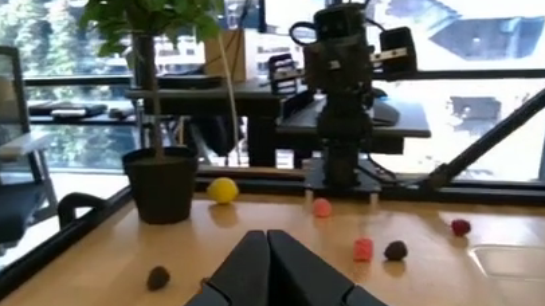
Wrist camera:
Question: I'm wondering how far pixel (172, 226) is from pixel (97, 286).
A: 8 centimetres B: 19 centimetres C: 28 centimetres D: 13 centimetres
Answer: B

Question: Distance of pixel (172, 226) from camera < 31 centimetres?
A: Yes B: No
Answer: B

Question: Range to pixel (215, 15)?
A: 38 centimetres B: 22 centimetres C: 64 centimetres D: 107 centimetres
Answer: C

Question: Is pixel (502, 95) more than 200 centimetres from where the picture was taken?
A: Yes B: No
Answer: A

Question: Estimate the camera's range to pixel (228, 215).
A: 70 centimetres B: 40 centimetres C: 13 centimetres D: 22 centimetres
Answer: A

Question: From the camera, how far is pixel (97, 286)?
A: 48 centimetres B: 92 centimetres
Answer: A

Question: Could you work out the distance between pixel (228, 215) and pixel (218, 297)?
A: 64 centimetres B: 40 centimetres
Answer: A

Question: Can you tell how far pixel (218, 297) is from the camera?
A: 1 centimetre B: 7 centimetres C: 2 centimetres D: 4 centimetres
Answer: B

